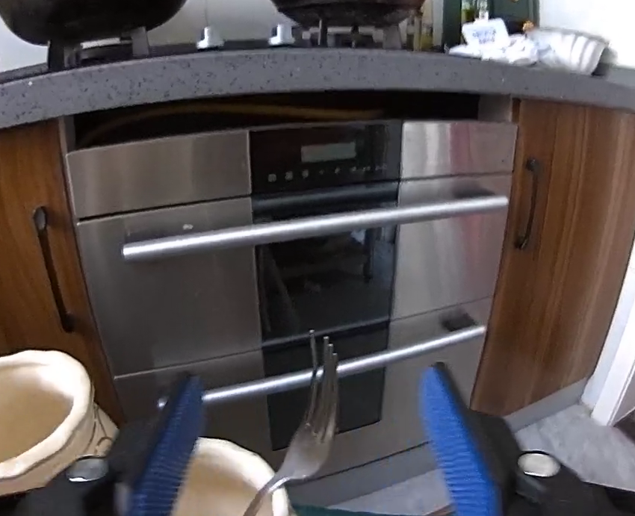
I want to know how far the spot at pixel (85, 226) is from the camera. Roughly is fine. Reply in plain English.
The camera sees the spot at pixel (85, 226) at a depth of 447 millimeters.
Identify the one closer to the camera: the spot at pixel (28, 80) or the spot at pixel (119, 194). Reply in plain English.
Of the spot at pixel (28, 80) and the spot at pixel (119, 194), the camera is closer to the spot at pixel (28, 80).
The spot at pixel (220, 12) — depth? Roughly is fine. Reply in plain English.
From the viewpoint of this photo, the spot at pixel (220, 12) is 898 millimeters away.
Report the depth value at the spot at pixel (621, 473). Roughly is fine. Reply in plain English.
The spot at pixel (621, 473) lies at roughly 801 millimeters from the camera.
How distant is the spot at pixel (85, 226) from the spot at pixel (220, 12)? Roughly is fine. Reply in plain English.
distance from the spot at pixel (220, 12) to the spot at pixel (85, 226) is roughly 680 millimeters
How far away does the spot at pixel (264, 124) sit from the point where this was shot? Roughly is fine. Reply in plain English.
The depth of the spot at pixel (264, 124) is 502 millimeters.
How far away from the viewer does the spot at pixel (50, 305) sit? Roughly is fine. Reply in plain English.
The spot at pixel (50, 305) is at a depth of 462 millimeters.
